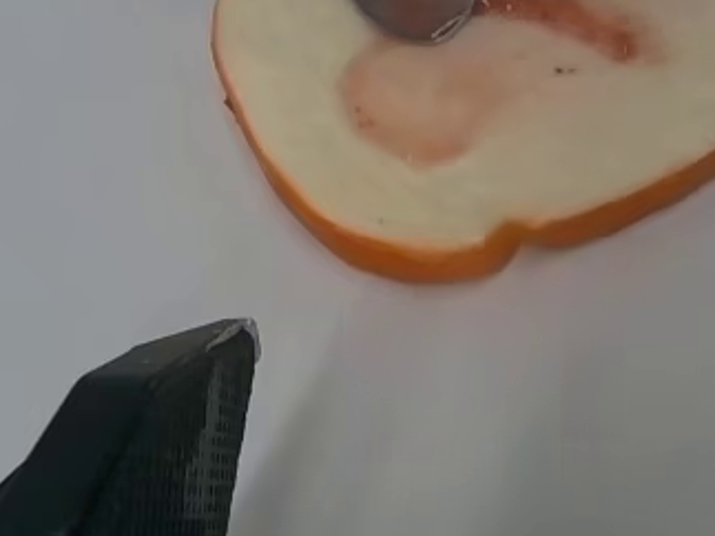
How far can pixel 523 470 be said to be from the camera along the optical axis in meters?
0.136

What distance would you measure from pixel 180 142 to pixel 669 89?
0.101m

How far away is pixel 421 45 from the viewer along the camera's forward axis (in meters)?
0.180

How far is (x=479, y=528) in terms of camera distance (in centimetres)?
13.3

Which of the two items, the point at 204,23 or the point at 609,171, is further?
the point at 204,23

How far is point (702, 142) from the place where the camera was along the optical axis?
0.148 metres

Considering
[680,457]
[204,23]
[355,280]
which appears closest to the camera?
[680,457]

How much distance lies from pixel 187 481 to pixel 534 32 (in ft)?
0.411

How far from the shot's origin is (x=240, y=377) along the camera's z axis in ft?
0.336

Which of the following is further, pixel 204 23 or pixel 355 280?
pixel 204 23

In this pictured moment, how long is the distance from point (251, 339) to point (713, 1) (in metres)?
0.123

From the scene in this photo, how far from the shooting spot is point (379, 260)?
157 millimetres

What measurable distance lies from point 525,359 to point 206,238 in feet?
0.223

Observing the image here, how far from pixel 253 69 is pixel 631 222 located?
8.3cm

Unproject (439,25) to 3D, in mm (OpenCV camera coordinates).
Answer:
(17, -49, 176)

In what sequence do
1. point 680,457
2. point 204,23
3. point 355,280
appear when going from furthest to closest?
point 204,23 → point 355,280 → point 680,457

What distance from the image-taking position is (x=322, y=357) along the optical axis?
0.512 feet

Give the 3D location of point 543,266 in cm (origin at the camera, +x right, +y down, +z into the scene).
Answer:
(3.3, 0.0, 15.4)

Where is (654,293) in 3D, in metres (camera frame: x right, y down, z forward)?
(0.051, 0.005, 0.147)

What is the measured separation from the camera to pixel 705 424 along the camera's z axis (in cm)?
13.1

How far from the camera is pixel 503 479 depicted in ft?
0.446

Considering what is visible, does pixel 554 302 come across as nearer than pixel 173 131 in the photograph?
Yes

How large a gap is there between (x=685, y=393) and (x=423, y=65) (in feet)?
0.275
